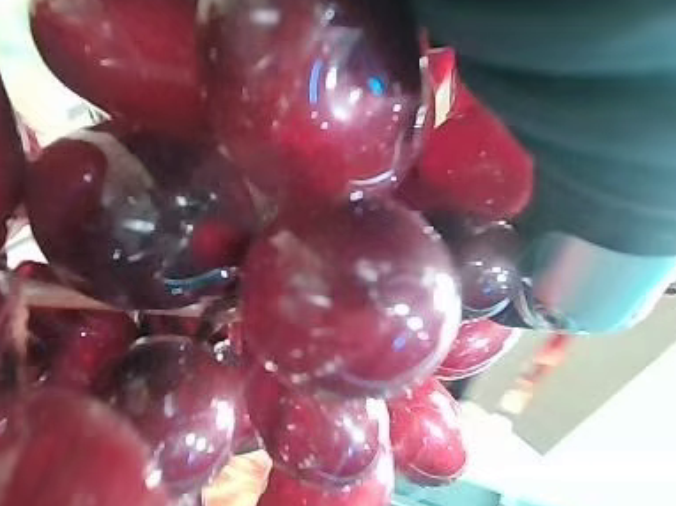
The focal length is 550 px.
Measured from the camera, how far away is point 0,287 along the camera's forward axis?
2.60 inches

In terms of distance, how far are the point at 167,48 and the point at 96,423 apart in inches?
1.84

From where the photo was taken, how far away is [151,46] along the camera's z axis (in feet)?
0.215

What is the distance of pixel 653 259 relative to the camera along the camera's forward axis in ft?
0.227

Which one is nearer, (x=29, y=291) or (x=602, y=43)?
(x=602, y=43)

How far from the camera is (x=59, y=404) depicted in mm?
62

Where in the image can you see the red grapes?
[303, 292]

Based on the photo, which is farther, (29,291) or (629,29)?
(29,291)

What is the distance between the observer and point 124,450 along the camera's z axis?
0.215 feet

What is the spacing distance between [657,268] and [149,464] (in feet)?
0.223

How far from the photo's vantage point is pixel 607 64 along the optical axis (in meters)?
0.051

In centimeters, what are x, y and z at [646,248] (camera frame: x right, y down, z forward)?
(3.4, 0.0, 6.8)

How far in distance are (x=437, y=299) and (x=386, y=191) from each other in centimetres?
1.6

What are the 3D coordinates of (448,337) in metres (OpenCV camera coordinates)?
(0.013, 0.010, 0.068)

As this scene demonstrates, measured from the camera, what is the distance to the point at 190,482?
0.087m

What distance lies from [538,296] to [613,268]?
0.015 meters

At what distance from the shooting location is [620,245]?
0.069 m
